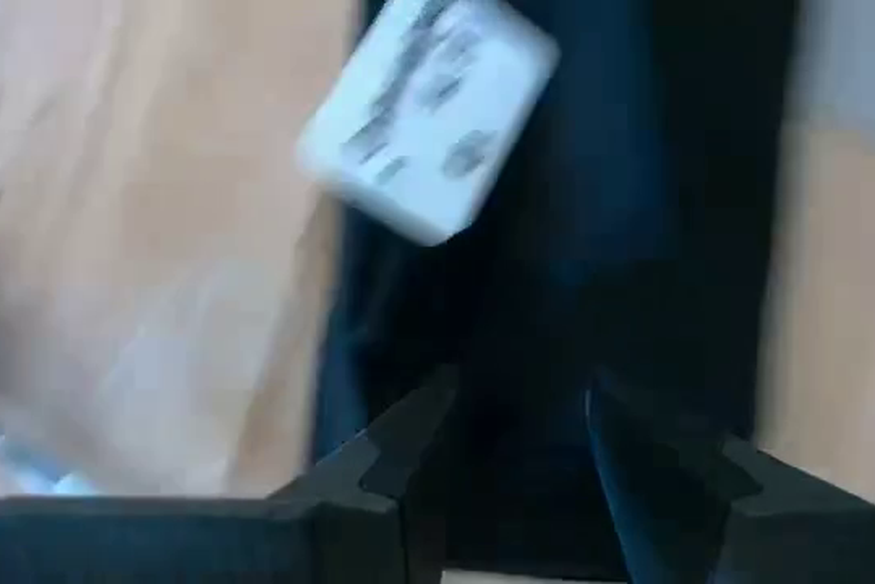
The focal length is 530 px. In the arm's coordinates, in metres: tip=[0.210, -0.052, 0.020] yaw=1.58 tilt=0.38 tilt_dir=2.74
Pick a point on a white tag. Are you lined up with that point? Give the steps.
White tag: pixel (415, 176)
Spot straight below the gripper: (500, 371)
Error right in the picture ≈ -0.022 m
Error up in the picture ≈ 0.049 m
Picture right, in the arm's axes = (cos(yaw), sin(yaw)) = (cos(1.58), sin(1.58)) = (-0.009, 1.000)
Picture up, in the arm's axes = (-sin(yaw), cos(yaw)) = (-1.000, -0.009)
Move = error right × picture right + error up × picture up = -0.022 × (-0.009, 1.000) + 0.049 × (-1.000, -0.009) = (-0.049, -0.022) m
New position = tip + move = (0.210, -0.052) + (-0.049, -0.022) = (0.161, -0.074) m
Length of the move = √((-0.049)² + (-0.022)²) = 0.054 m
Lined up (within 0.02 m)? 0.054 ≥ 0.02, so no
